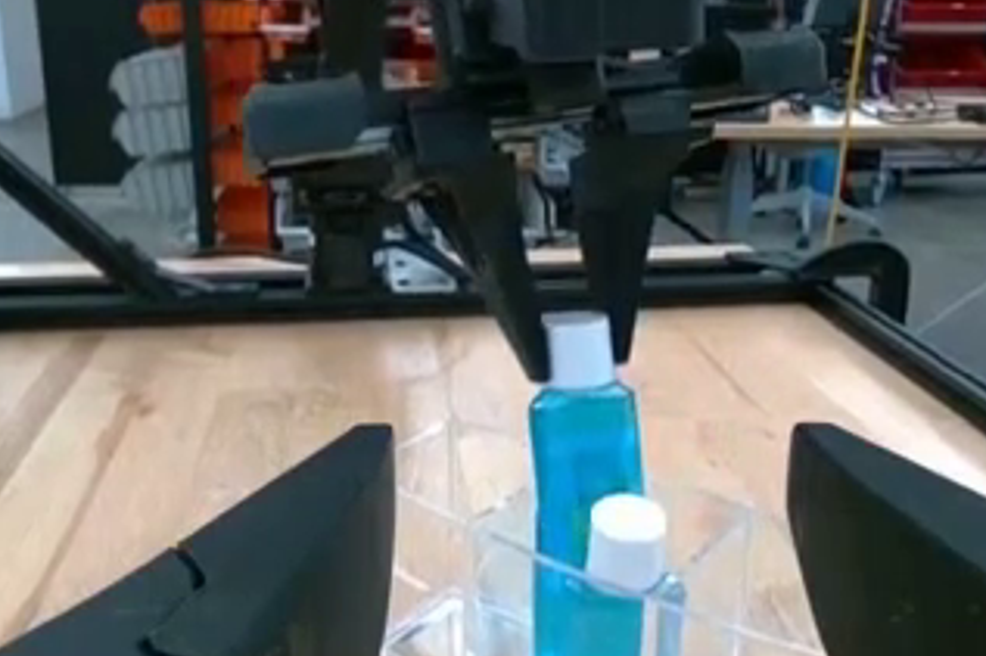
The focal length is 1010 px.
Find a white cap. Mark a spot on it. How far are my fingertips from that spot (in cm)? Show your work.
Where the fingertips would meet: pixel (595, 463), depth ≈ 10.9 cm
White cap: pixel (626, 517), depth ≈ 30.5 cm
Ahead = object depth - fingertip depth = 30.5 - 10.9 = 19.6 cm
Right of the fingertips ≈ 2.9 cm
Down from the fingertips ≈ 5.0 cm
Straight-line distance = √(ahead² + right² + down²) = √(19.6² + 2.9² + 5.0²) = 20.4 cm
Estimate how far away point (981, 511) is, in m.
0.083
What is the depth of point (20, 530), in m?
0.463
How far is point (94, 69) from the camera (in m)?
3.850
